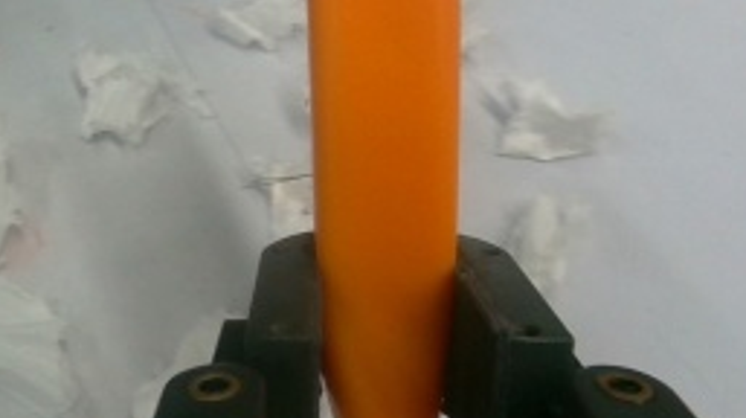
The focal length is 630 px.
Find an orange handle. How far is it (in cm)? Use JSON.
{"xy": [384, 108], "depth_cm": 8.6}
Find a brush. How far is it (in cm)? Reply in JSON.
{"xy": [384, 175], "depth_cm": 8.8}
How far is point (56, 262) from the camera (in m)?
0.239
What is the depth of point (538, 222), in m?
0.248
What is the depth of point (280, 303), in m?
0.085
